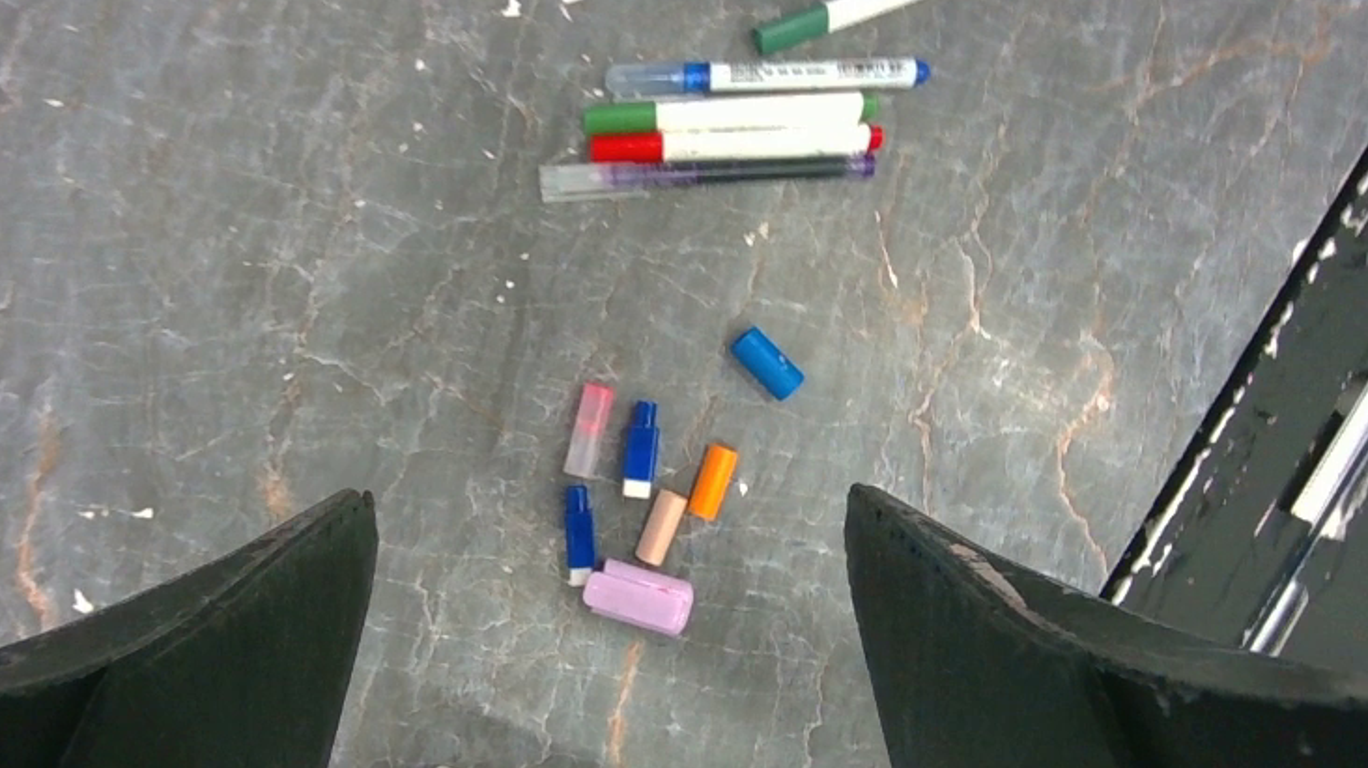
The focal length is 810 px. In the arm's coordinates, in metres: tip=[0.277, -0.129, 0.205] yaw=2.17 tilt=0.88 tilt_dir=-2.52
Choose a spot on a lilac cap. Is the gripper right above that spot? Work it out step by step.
Lilac cap: at (636, 597)
Where the gripper would land: (623, 447)
Gap right in the picture ≈ 0.005 m
Gap up in the picture ≈ -0.060 m
Picture right, in the arm's axes = (cos(yaw), sin(yaw)) = (cos(2.17), sin(2.17)) = (-0.564, 0.826)
Picture up, in the arm's axes = (-sin(yaw), cos(yaw)) = (-0.826, -0.564)
Move = gap right × picture right + gap up × picture up = 0.005 × (-0.564, 0.826) + (-0.060) × (-0.826, -0.564) = (0.047, 0.038) m
New position = tip + move = (0.277, -0.129) + (0.047, 0.038) = (0.324, -0.091) m
Length of the move = √(0.047² + 0.038²) = 0.060 m
Lined up (within 0.02 m)? 0.060 ≥ 0.02, so no
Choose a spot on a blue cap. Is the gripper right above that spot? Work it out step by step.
Blue cap: at (778, 374)
Where the gripper would land: (623, 447)
Gap right in the picture ≈ 0.064 m
Gap up in the picture ≈ 0.030 m
Picture right, in the arm's axes = (cos(yaw), sin(yaw)) = (cos(2.17), sin(2.17)) = (-0.564, 0.826)
Picture up, in the arm's axes = (-sin(yaw), cos(yaw)) = (-0.826, -0.564)
Move = gap right × picture right + gap up × picture up = 0.064 × (-0.564, 0.826) + 0.030 × (-0.826, -0.564) = (-0.061, 0.036) m
New position = tip + move = (0.277, -0.129) + (-0.061, 0.036) = (0.216, -0.093) m
Length of the move = √((-0.061)² + 0.036²) = 0.071 m
Lined up (within 0.02 m)? 0.071 ≥ 0.02, so no
